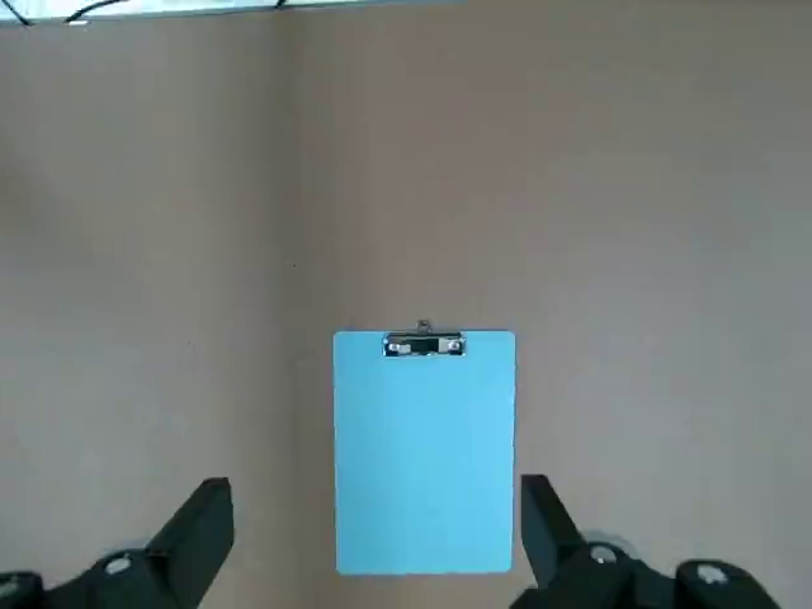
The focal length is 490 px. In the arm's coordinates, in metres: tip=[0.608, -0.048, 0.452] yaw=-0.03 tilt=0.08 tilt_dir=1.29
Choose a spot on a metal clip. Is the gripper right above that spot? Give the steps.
Metal clip: at (424, 341)
Spot straight below the gripper: (395, 336)
Error right in the picture ≈ 0.035 m
Error up in the picture ≈ -0.007 m
Picture right, in the arm's axes = (cos(yaw), sin(yaw)) = (cos(-0.03), sin(-0.03)) = (1.000, -0.030)
Picture up, in the arm's axes = (-sin(yaw), cos(yaw)) = (0.030, 1.000)
Move = error right × picture right + error up × picture up = 0.035 × (1.000, -0.030) + (-0.007) × (0.030, 1.000) = (0.035, -0.008) m
Target = tip + move = (0.608, -0.048) + (0.035, -0.008) = (0.643, -0.056) m
Distance to move = √(0.035² + (-0.008)²) = 0.036 m
Lined up (within 0.02 m)? 0.036 ≥ 0.02, so no
